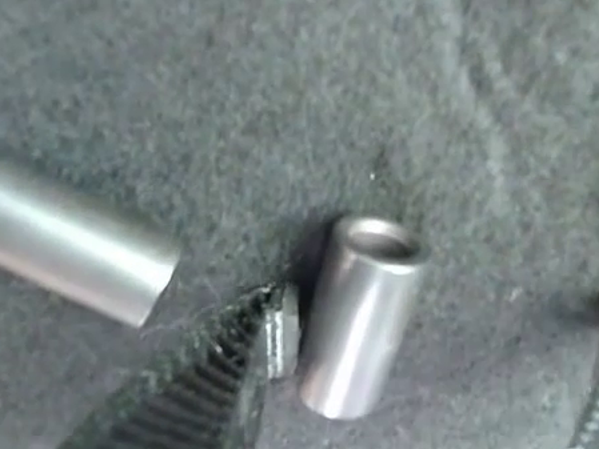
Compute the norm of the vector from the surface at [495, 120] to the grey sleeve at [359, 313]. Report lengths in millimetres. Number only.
45
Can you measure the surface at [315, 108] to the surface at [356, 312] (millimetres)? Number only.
40
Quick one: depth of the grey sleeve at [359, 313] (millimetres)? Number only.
115
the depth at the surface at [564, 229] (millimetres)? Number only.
125
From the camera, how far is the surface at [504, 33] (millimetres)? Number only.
108
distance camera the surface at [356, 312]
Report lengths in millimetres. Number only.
115
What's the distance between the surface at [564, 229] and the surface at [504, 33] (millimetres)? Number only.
43
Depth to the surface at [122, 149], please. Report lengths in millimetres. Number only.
119
